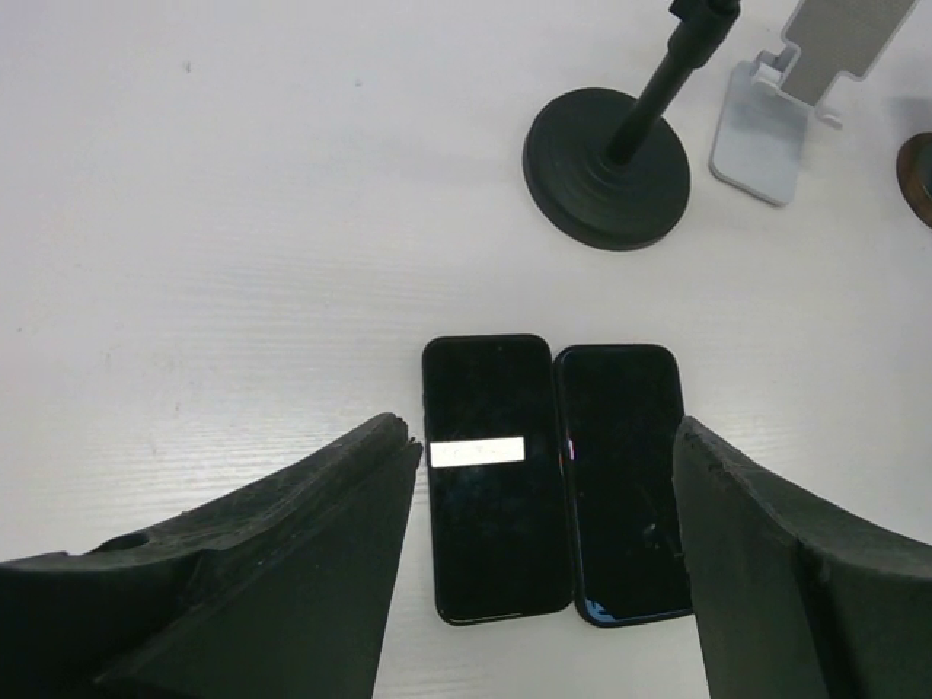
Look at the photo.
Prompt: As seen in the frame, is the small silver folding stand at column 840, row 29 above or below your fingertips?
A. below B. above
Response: B

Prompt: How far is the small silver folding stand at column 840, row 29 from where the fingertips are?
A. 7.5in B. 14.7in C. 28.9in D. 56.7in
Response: B

